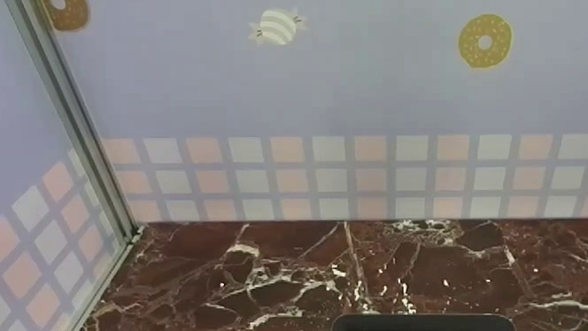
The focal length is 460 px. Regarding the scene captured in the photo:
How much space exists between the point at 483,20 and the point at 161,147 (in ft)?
2.024

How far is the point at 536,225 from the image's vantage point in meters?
0.852

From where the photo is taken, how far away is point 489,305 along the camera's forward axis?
0.697 metres

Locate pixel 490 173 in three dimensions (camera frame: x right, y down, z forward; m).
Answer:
(0.379, 0.011, 0.856)

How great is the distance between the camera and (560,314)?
662 millimetres

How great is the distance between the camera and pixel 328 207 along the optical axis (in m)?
0.959

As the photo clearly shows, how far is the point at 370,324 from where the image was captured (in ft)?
2.283

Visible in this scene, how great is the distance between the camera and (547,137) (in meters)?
0.807

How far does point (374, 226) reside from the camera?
0.917m

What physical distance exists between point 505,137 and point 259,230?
51.1 cm

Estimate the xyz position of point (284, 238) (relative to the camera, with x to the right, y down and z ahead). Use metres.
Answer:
(-0.019, 0.144, 0.919)

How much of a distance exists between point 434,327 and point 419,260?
0.525 feet

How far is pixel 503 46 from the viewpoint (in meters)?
0.744

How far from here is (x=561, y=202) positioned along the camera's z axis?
866 mm

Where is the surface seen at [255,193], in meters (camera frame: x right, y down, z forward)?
(-0.074, 0.058, 0.968)

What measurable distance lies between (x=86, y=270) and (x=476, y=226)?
29.10 inches
